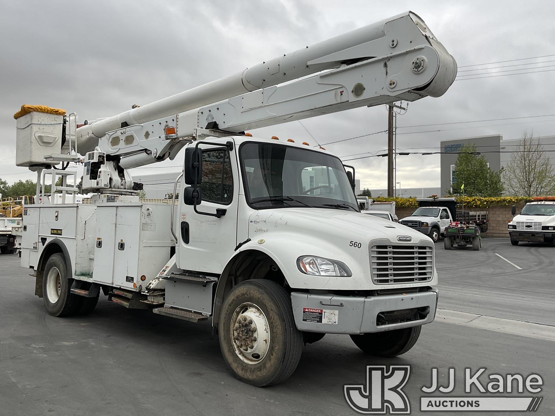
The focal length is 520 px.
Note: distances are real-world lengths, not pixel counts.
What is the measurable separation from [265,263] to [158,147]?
10.5 feet

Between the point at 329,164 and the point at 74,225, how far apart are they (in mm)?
4063

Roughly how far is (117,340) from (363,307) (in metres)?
3.72

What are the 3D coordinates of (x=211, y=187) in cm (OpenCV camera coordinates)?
(-77, -24, 596)

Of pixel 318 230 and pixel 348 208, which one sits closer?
pixel 318 230

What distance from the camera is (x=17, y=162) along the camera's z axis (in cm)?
927

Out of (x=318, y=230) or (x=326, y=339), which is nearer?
(x=318, y=230)

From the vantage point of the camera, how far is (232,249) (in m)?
5.63

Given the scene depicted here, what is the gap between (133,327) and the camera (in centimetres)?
774

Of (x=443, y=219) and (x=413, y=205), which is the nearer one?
(x=443, y=219)

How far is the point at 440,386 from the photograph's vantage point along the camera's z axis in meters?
5.32

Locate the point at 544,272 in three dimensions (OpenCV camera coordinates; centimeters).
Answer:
(844, 202, 1679)

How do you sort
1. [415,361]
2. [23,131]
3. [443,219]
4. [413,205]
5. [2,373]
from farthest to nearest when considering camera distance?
[413,205]
[443,219]
[23,131]
[415,361]
[2,373]

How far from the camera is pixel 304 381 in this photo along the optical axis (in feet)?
17.5

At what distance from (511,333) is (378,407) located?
13.5 feet

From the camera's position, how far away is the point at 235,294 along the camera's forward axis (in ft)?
17.4

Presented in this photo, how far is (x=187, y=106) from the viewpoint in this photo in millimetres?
7636

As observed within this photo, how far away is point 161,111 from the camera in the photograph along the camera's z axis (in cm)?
803

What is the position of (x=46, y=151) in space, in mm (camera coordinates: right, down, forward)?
(-4136, -1007, 9110)

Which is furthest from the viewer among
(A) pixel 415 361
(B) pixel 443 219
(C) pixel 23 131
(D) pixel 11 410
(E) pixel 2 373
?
(B) pixel 443 219

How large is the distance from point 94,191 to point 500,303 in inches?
321

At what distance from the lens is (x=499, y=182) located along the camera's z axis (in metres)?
49.5

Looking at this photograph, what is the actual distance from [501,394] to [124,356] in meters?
4.07
